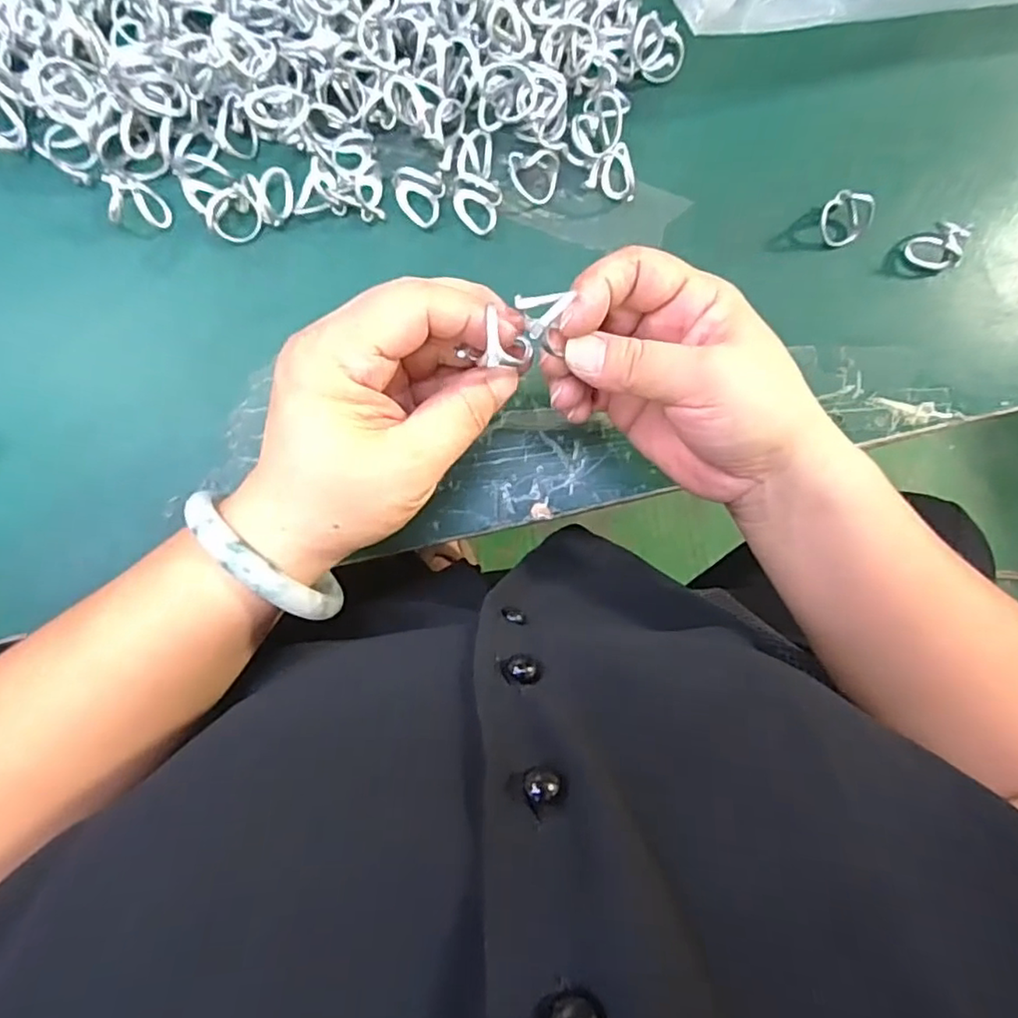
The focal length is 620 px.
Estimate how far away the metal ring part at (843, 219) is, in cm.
31.8
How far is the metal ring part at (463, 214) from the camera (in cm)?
31.1
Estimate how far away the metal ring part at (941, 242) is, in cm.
32.2
